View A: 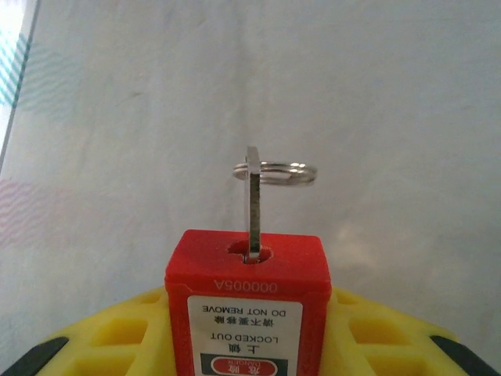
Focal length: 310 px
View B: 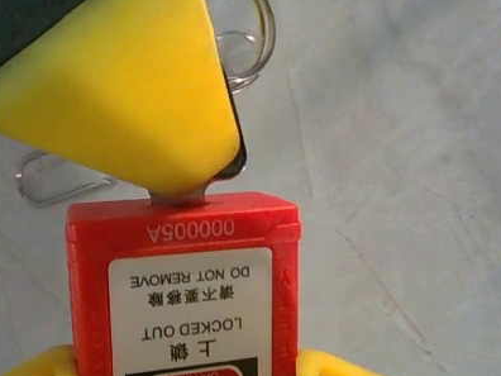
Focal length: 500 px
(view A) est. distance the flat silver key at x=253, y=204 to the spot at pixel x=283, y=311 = 1 inch.
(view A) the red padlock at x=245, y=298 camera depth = 3 inches.
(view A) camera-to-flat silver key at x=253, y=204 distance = 3 inches.
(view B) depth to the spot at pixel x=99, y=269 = 3 inches.
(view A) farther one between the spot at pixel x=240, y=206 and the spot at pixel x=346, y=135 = The spot at pixel x=240, y=206.
